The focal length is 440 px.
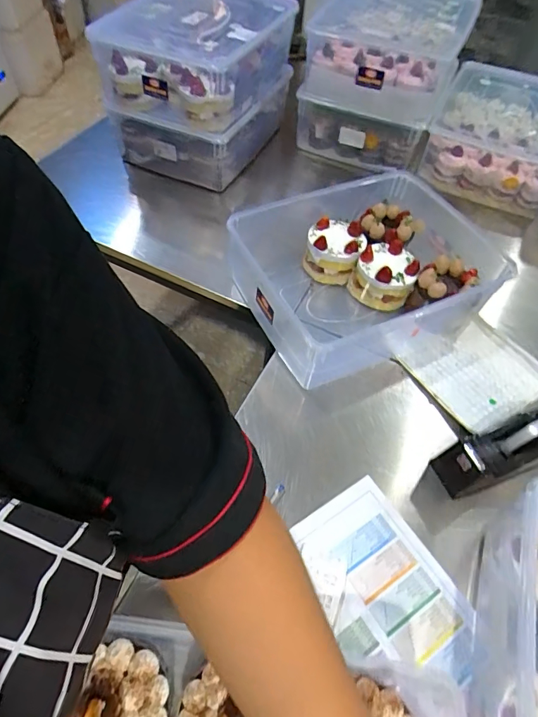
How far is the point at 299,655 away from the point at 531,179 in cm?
96.4

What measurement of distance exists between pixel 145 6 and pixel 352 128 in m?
0.466

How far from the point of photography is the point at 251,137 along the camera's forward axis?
3.139 ft

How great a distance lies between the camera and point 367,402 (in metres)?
0.662

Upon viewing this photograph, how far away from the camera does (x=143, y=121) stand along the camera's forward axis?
83.4 cm

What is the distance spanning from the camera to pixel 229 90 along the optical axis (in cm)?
77.4

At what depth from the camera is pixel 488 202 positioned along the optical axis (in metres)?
0.952

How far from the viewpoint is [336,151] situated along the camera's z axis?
39.32 inches

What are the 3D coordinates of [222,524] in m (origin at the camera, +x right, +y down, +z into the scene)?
(-0.029, 0.103, 0.273)

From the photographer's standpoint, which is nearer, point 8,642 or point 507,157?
point 8,642

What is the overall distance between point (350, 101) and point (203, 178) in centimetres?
33.8

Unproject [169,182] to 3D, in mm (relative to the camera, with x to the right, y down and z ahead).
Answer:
(-213, -374, 906)

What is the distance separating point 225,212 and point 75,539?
78.9 cm

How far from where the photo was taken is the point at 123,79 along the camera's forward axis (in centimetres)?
79.3

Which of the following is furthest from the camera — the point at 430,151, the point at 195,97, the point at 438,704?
the point at 430,151

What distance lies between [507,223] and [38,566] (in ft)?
3.481

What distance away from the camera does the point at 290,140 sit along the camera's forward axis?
1047mm

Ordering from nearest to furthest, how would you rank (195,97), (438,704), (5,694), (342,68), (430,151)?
(5,694) → (438,704) → (195,97) → (342,68) → (430,151)

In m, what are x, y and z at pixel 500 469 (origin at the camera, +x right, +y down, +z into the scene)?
(0.292, 0.139, 0.573)

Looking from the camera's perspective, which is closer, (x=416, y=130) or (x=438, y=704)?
(x=438, y=704)

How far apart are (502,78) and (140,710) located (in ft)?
4.346

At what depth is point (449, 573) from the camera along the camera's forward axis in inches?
21.42

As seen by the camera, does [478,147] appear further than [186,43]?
Yes
